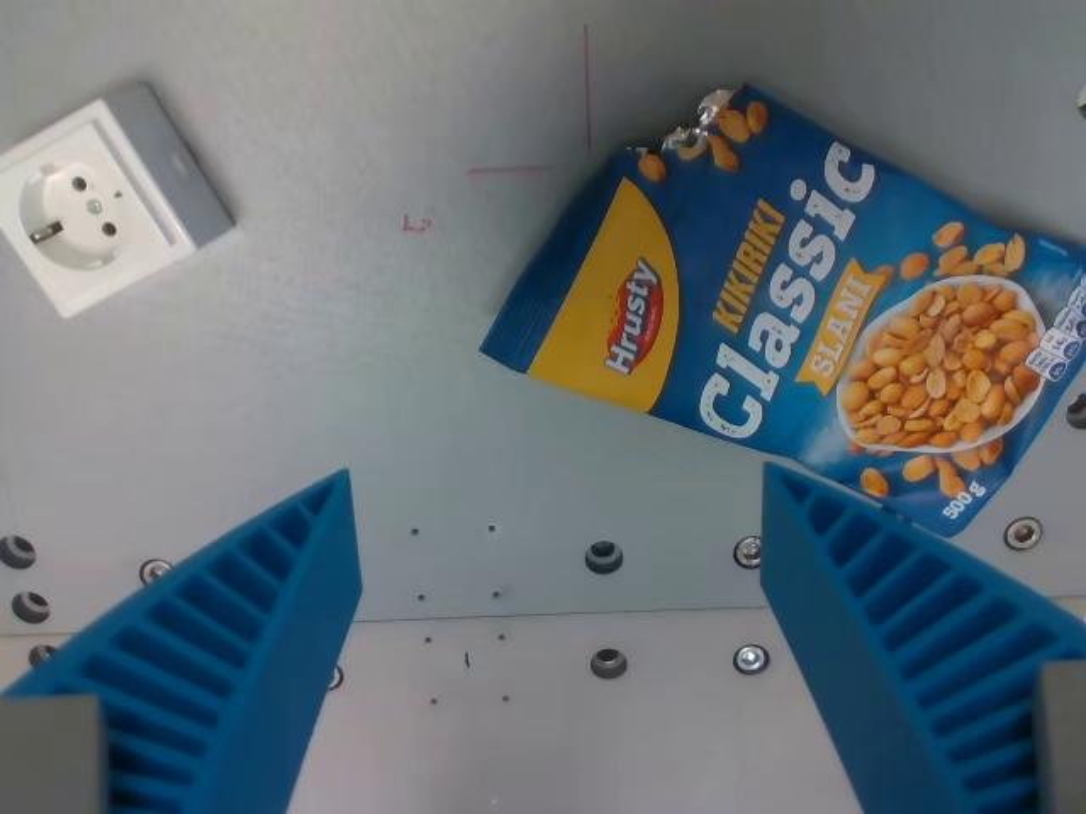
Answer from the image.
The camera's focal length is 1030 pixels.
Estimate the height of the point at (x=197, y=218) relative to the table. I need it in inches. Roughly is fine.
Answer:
approximately 1in
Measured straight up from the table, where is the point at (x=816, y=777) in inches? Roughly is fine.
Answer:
approximately 0in
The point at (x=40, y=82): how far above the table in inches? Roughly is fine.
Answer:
approximately 0in
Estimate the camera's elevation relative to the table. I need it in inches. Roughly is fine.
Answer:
approximately 17in
